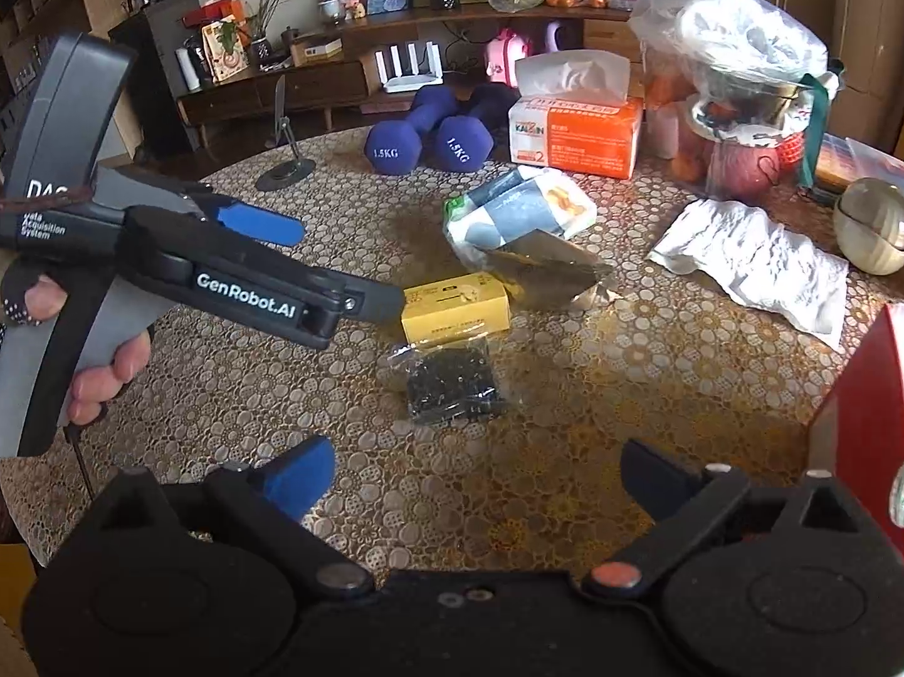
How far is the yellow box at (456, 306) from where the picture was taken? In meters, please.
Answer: ~0.299 meters
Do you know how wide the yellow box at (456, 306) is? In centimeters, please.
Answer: ~4.3 centimeters
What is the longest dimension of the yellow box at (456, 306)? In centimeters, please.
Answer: ~7.2 centimeters
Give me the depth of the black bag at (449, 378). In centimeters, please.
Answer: ~28.0 centimeters
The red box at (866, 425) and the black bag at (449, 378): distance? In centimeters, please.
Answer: ~23.2 centimeters
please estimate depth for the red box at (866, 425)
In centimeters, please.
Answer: ~15.6 centimeters
